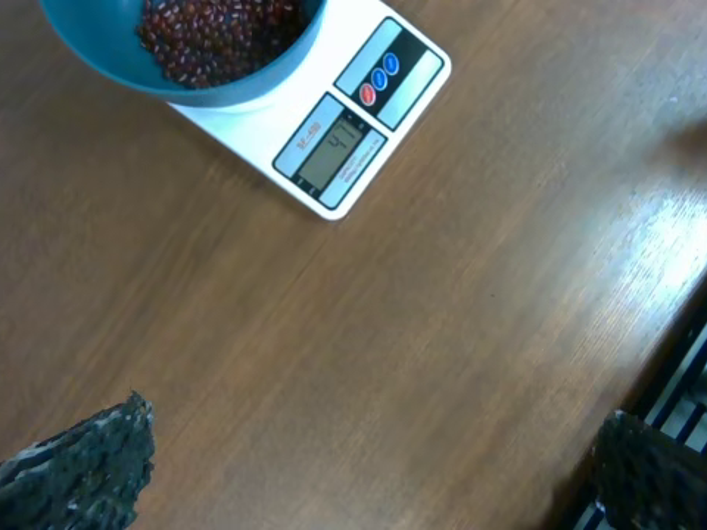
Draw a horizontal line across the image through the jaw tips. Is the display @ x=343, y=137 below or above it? above
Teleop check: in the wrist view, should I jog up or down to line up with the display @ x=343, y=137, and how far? up: 4 mm
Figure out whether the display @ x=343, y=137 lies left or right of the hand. left
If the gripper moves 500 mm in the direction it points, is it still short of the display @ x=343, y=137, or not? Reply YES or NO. NO
